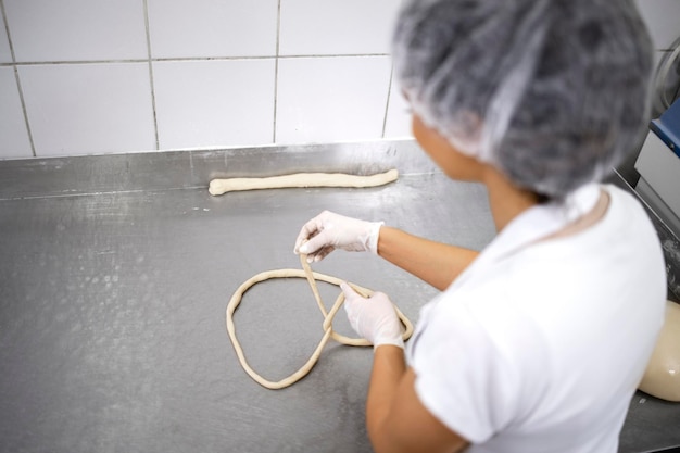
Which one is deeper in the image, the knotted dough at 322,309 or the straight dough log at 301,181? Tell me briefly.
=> The straight dough log, by depth.
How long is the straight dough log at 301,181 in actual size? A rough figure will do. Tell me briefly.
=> close to 1 foot
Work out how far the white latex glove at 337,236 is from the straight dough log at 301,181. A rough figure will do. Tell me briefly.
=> Around 1 foot, point to point.
